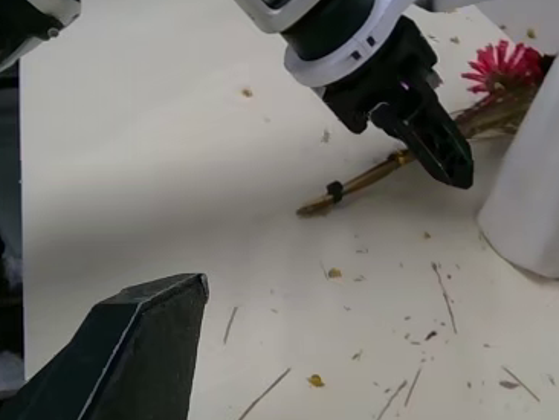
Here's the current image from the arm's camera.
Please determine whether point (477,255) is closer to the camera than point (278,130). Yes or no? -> yes
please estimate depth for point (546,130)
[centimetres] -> Point (546,130) appears at a camera distance of 27.6 cm.
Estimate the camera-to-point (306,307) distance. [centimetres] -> Point (306,307) lies at roughly 31.7 cm from the camera.
